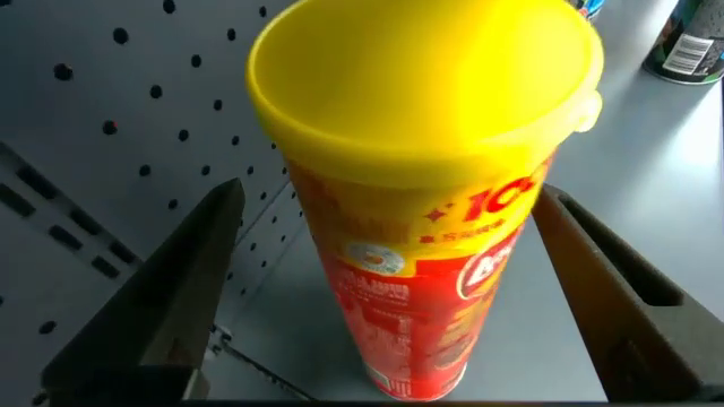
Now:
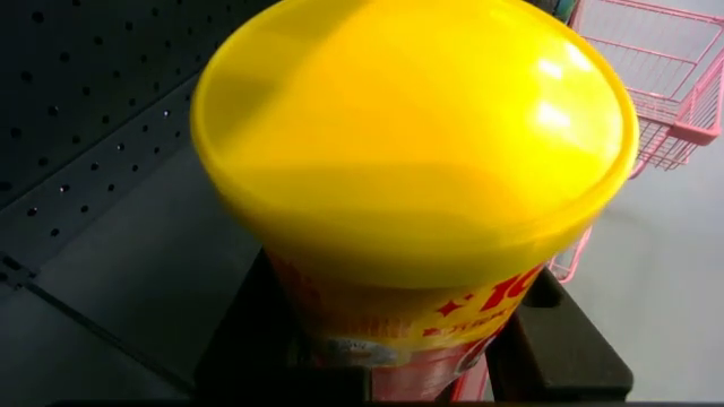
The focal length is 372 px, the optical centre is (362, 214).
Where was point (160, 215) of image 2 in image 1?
hidden
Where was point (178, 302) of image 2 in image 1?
hidden
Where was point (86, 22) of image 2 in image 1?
hidden
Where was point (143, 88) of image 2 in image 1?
hidden
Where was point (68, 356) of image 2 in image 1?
out of view
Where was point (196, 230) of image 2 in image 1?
hidden
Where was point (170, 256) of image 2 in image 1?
hidden
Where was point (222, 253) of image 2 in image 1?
hidden
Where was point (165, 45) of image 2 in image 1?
hidden
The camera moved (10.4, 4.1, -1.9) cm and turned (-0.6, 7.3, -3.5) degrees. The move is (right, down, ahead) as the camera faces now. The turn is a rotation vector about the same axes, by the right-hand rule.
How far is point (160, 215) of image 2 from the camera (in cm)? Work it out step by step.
Same point in image 1: hidden, so can't triangulate
Depth ≈ 29.3 cm
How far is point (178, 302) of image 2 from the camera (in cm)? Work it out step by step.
Same point in image 1: hidden, so can't triangulate
Depth ≈ 25.1 cm
